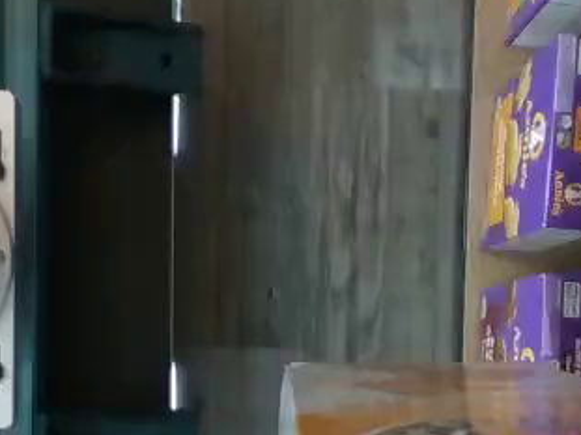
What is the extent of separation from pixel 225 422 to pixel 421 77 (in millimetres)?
375

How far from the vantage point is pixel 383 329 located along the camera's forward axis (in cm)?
105.1

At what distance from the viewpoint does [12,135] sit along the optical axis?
0.643 metres

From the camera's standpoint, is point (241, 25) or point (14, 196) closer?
point (14, 196)

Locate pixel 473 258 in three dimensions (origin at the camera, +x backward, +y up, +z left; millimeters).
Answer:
(-989, -36, -162)

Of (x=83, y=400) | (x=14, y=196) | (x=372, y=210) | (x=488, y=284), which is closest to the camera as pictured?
(x=14, y=196)

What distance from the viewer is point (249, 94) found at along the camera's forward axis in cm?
107.1

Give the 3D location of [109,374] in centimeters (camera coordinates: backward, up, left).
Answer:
(-70.3, -9.8, 11.4)

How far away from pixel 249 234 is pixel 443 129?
210 millimetres

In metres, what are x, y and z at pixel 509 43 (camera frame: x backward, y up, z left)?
(-0.997, 0.151, -0.192)

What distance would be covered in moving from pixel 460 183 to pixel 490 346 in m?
0.202

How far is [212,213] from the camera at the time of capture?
1056 mm

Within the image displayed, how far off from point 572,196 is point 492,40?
0.866 feet

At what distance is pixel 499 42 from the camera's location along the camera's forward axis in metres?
1.011

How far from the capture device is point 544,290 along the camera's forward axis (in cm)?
79.1

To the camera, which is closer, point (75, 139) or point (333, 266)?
point (75, 139)

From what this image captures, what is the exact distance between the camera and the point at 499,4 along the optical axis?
1.015m

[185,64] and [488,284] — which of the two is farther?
[488,284]

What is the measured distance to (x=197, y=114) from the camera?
1.066 m

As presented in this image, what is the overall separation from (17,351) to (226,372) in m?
0.423

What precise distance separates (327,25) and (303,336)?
29.5 centimetres

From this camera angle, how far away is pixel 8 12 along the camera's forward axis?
66.0cm

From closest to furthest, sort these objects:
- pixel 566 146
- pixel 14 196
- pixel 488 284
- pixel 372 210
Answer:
pixel 14 196
pixel 566 146
pixel 488 284
pixel 372 210
